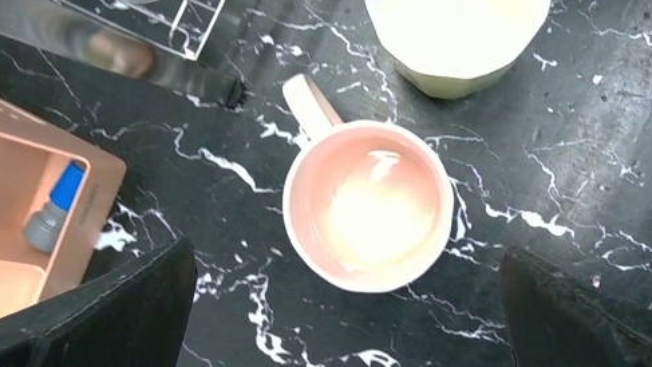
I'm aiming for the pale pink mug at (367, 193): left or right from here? My answer: right.
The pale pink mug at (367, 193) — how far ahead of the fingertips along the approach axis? 145 mm ahead.
